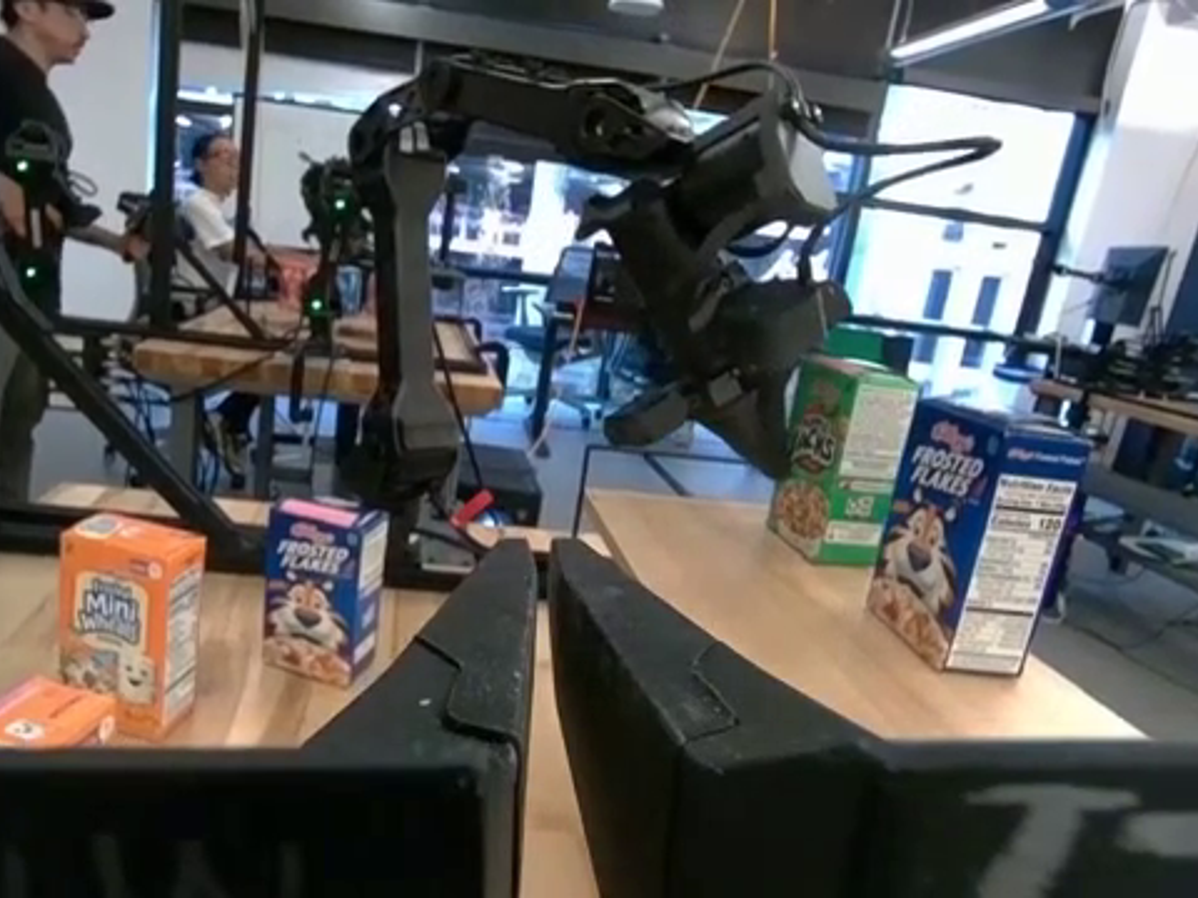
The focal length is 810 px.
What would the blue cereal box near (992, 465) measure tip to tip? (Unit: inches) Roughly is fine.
I make the blue cereal box near (992, 465) about 5 in.
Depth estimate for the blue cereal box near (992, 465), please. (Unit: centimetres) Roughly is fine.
The depth is 36 cm.
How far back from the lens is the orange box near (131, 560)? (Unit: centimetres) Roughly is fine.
47 cm from the camera.
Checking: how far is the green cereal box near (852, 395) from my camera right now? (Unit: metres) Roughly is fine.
Its depth is about 0.48 m.
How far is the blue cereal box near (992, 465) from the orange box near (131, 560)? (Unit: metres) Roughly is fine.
I get 0.45 m.
